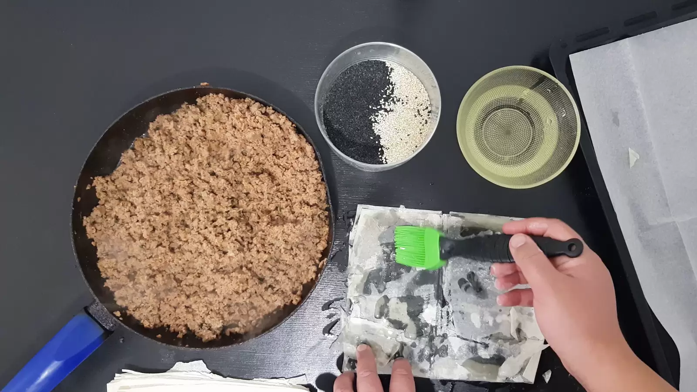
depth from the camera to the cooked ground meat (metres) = 0.50
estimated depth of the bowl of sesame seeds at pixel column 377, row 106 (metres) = 0.53
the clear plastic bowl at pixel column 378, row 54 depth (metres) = 0.54
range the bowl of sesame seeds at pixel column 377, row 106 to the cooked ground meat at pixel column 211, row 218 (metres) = 0.20
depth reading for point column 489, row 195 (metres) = 0.54
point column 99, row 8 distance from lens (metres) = 0.54
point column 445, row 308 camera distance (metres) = 0.53
